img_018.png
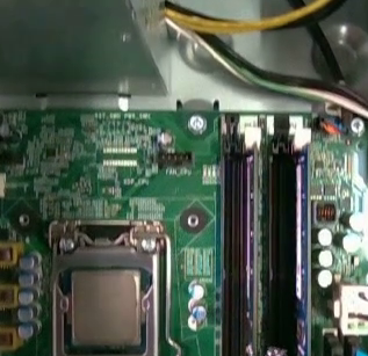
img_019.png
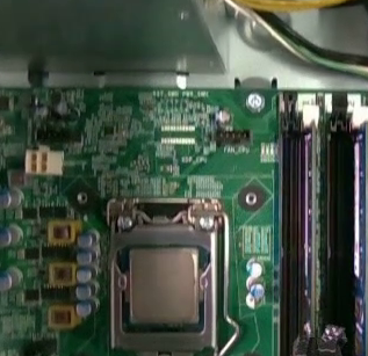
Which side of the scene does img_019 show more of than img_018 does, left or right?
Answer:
left
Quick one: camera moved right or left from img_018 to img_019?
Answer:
left
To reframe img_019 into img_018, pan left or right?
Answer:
right
